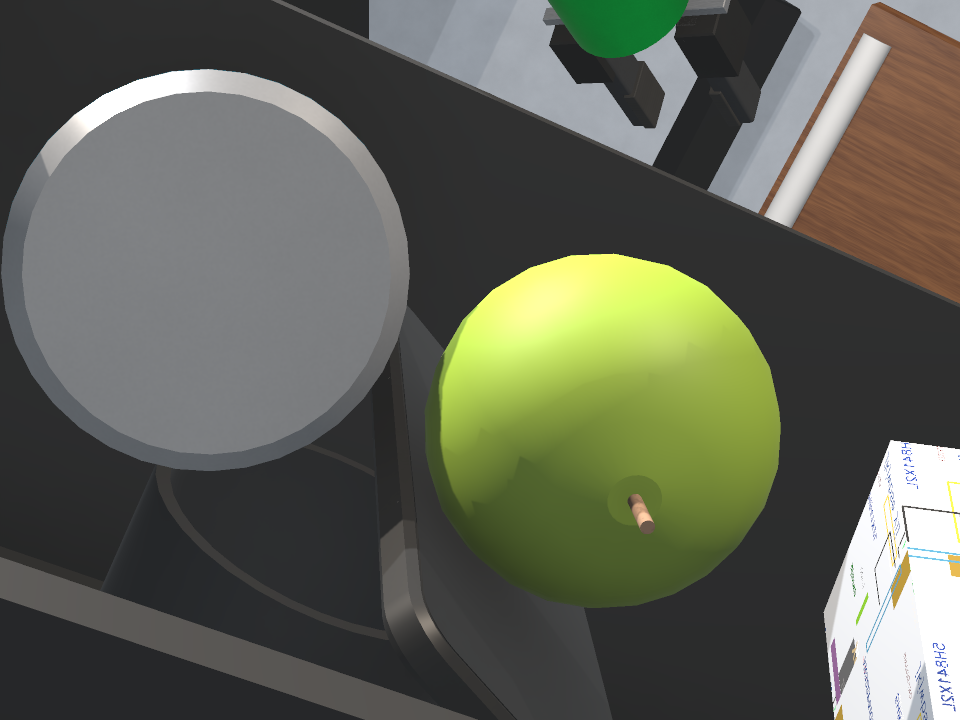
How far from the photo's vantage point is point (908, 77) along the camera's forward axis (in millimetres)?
1472

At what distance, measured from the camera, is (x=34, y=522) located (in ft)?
1.466

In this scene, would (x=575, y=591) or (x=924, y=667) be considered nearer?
(x=575, y=591)

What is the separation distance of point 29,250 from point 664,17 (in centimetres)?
60.3

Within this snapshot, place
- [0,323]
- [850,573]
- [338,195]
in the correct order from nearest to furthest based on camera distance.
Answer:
[338,195] < [850,573] < [0,323]

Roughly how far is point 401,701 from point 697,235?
31.0 cm

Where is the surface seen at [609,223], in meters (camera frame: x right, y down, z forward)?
(0.034, -0.036, 0.431)

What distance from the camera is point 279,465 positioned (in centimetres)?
36.2

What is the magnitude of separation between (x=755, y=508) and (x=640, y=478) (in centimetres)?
2.8

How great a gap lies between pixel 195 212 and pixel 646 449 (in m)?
0.092

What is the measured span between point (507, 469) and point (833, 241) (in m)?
1.287

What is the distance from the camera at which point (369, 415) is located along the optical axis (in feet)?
1.459

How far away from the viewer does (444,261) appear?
430mm

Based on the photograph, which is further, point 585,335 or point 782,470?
point 782,470

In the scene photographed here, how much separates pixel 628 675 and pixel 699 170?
215.1 cm

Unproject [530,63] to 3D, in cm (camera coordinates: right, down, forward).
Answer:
(8.7, -51.1, 283.0)

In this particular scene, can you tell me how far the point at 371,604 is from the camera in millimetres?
369

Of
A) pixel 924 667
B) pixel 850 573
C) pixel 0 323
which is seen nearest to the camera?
pixel 924 667

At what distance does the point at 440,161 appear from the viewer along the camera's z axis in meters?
0.420

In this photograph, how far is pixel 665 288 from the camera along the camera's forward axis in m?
0.289

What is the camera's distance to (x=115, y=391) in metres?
0.298

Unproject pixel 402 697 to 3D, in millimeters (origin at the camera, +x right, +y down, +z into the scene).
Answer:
(-7, 28, 138)
